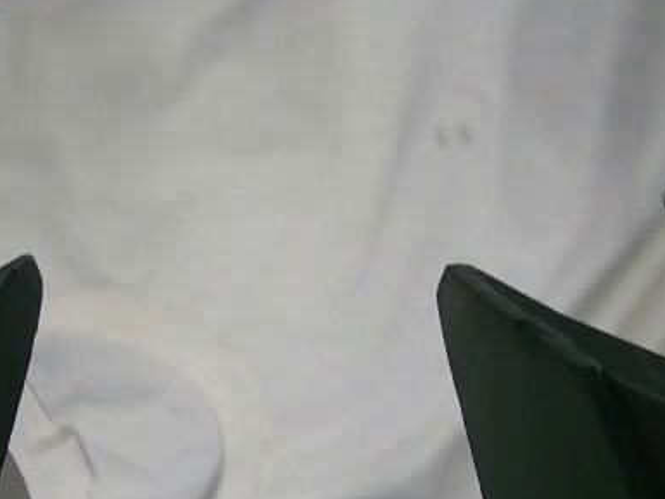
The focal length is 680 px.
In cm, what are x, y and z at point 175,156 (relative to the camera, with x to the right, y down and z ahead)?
(-7.0, -4.1, 29.5)

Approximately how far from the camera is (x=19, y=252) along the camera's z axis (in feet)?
0.98

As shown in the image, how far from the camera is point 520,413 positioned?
0.11 meters

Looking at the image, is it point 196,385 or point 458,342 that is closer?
point 458,342

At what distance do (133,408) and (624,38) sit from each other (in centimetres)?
28.9

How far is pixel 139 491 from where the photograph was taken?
354mm

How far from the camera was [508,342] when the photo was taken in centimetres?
11.6

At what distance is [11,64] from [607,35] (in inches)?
10.30

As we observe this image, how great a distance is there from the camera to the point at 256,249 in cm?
31.7

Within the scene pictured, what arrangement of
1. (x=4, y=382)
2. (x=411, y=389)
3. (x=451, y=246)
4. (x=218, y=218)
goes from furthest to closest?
1. (x=411, y=389)
2. (x=451, y=246)
3. (x=218, y=218)
4. (x=4, y=382)

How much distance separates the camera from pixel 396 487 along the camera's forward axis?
0.38 meters

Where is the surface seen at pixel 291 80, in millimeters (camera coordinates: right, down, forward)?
(-18, -74, 292)

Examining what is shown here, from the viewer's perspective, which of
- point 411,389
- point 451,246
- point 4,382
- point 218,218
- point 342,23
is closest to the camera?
point 4,382

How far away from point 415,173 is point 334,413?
0.13 m

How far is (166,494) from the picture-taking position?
35.7 cm

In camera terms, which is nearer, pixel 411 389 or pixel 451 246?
pixel 451 246

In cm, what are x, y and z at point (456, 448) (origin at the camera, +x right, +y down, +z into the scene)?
(6.4, 10.4, 37.6)

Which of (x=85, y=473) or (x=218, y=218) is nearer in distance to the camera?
(x=218, y=218)

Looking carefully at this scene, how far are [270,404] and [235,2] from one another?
0.643ft

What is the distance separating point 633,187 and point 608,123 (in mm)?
35

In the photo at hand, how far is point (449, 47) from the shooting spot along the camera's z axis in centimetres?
29.9

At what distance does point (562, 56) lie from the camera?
0.31 m
